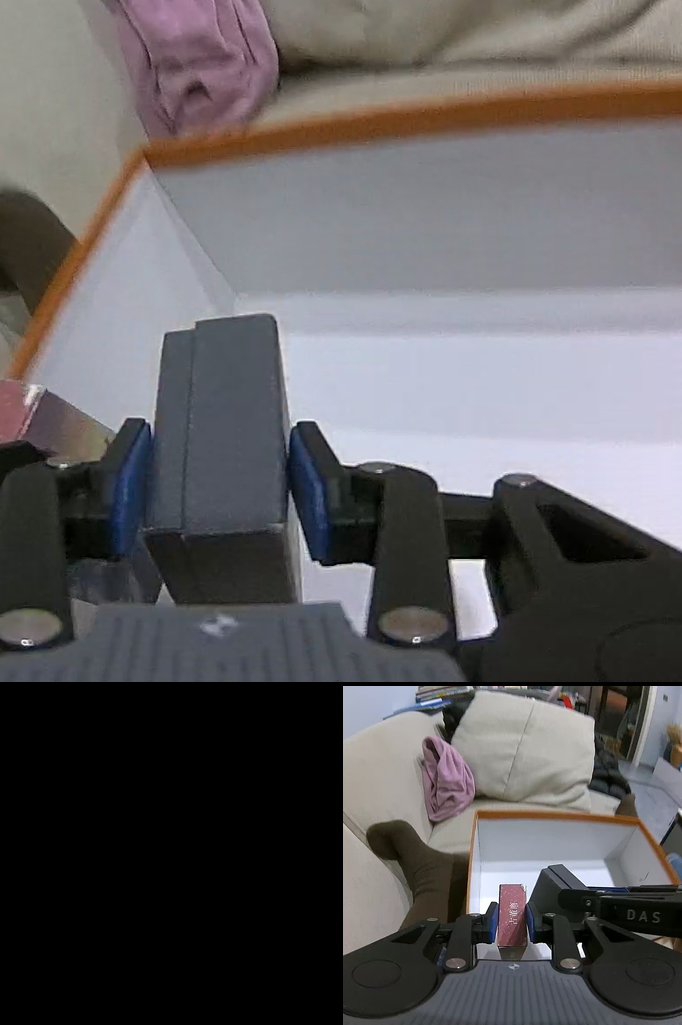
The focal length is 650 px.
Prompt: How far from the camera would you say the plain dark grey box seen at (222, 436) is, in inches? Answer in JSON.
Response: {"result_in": 5.1}

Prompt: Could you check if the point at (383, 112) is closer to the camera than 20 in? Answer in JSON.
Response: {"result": true}

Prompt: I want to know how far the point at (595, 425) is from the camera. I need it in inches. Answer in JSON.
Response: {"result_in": 10.3}

